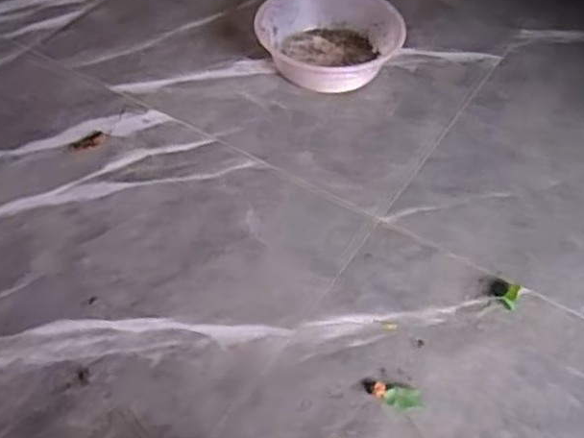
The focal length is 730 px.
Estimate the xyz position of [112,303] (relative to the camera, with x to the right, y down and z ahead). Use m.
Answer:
(-0.243, 0.114, 0.995)

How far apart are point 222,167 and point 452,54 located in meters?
0.524

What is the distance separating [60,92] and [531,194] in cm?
78.4

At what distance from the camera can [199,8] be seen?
1391 millimetres

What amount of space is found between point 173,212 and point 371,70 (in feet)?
1.419

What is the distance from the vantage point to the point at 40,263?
1.023m

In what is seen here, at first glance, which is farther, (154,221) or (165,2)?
(165,2)

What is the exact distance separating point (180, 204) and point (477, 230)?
1.494 ft

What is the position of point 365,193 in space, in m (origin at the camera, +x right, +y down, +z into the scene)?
(0.115, -0.040, 1.149)

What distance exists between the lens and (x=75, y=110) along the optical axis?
1.202 m

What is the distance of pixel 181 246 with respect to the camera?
107.2 centimetres

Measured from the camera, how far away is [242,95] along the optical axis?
1270 mm

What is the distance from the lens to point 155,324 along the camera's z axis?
98.2cm

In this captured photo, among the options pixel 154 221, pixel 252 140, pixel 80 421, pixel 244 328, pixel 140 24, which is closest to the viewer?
pixel 80 421

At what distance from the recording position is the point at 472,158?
1217mm

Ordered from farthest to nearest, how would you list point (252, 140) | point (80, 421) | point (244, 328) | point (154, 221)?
point (252, 140) → point (154, 221) → point (244, 328) → point (80, 421)

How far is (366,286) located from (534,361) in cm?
24.3

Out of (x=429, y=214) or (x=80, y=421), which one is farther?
(x=429, y=214)

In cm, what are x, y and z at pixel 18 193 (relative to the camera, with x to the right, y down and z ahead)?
(-41.5, -3.9, 111.0)

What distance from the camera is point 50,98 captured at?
1203 millimetres

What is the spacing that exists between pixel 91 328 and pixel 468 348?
0.500 m

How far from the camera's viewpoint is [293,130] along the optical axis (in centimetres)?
123.0

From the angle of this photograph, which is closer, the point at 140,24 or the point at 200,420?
the point at 200,420
